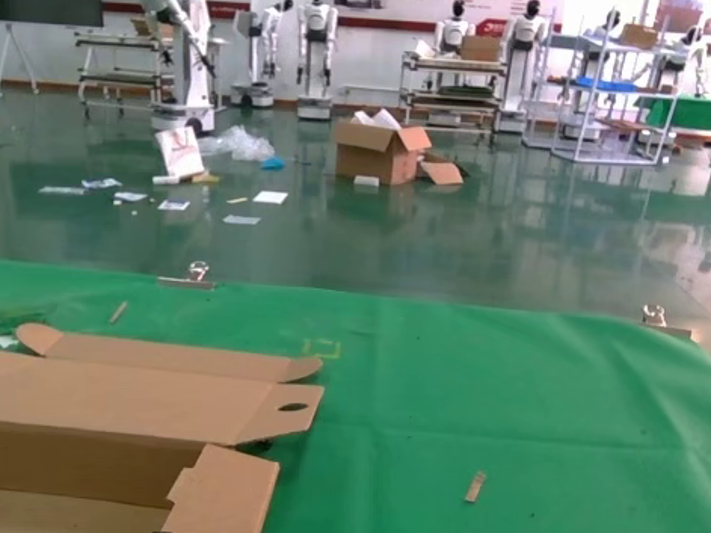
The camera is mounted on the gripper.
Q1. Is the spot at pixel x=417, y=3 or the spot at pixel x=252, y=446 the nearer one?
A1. The spot at pixel x=252, y=446 is nearer.

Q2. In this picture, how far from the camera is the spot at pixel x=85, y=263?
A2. 8.6 feet or so.

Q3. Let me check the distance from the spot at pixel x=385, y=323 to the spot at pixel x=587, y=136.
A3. Just about 16.9 feet.

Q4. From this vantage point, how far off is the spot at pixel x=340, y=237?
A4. The camera is 10.3 feet from the spot at pixel x=340, y=237.

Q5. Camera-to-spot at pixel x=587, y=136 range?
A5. I'd estimate 17.3 feet.

